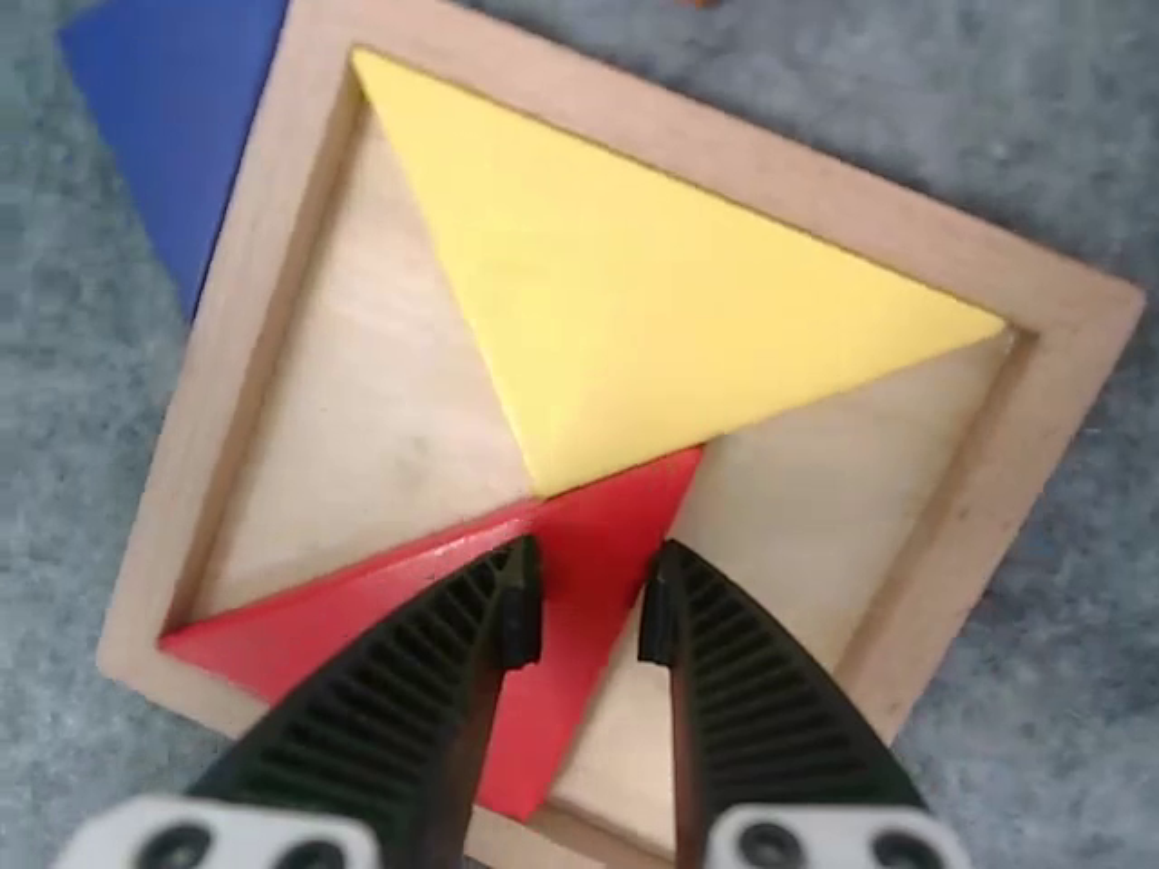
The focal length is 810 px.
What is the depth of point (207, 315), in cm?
13.1
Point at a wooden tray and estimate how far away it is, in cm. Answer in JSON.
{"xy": [335, 426], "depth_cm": 13.7}
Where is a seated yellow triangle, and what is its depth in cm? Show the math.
Pixel: (649, 317)
Edges: (549, 495), (682, 181)
Apparent size = sqrt((682 - 549)^2 + (495 - 181)^2) = 341 px
Physical size ≈ 5.2 cm
Distance = focal length * physical size / apparent size = 810 * 5.2 / 341 = 12.4 cm
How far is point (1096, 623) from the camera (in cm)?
12.6
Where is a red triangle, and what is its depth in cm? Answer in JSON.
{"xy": [598, 533], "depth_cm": 13.0}
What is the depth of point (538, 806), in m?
0.146
